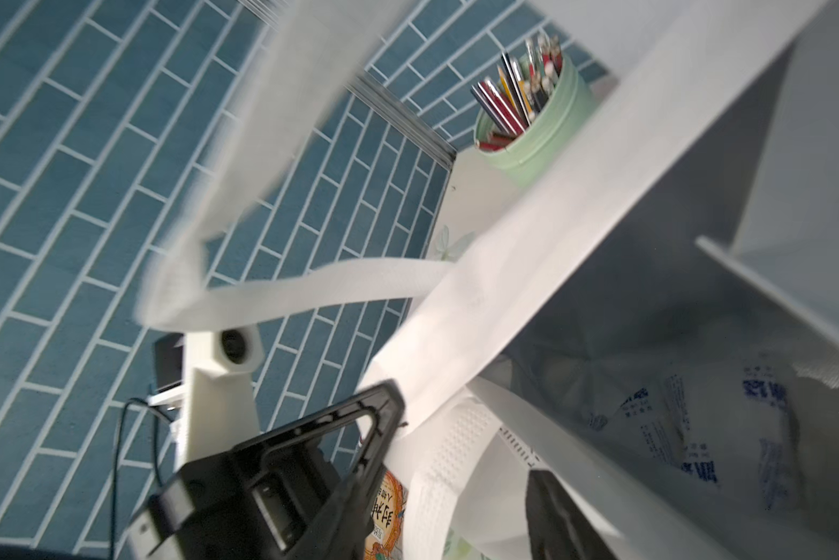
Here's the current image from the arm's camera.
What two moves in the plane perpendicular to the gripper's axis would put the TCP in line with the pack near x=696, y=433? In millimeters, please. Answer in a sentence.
The gripper should go 165 mm to the right and 98 mm down.
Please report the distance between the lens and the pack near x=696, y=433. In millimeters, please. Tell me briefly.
232 mm.
